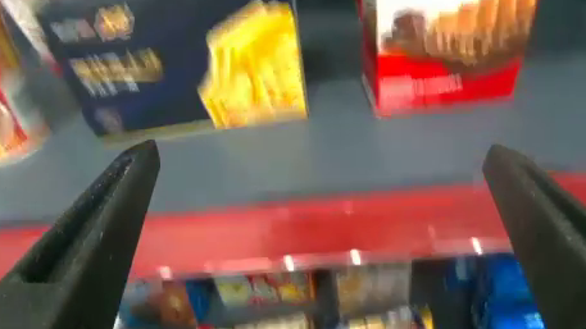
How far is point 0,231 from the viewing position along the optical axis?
0.266 meters

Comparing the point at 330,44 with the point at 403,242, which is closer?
the point at 403,242

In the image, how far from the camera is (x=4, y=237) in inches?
10.16

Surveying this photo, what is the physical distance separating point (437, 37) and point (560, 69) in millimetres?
131

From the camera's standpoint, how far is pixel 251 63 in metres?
0.285

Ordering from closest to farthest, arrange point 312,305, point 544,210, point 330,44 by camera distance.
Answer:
point 544,210 → point 330,44 → point 312,305

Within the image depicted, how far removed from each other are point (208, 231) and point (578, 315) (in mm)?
203

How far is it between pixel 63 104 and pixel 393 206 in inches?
11.79

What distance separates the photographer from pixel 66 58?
10.75 inches

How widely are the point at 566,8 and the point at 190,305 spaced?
0.553 metres

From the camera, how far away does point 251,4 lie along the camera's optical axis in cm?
26.2

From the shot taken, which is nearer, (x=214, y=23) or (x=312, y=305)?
(x=214, y=23)

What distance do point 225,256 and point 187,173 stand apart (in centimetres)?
6.2

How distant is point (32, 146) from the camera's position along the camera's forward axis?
0.325 m

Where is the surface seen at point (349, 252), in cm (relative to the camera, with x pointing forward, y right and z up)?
(26.2, 3.5, -5.5)

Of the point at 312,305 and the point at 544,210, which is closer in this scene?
the point at 544,210

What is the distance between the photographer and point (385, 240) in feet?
0.846

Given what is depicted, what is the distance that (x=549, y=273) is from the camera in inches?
3.67

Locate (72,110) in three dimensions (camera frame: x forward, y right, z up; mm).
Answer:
(362, -189, 46)

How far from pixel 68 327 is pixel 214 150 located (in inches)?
9.14

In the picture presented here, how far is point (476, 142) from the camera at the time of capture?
0.906 ft

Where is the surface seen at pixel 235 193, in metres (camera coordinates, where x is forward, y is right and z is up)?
(0.263, -0.036, -0.018)

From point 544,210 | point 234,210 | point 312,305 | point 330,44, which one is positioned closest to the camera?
point 544,210
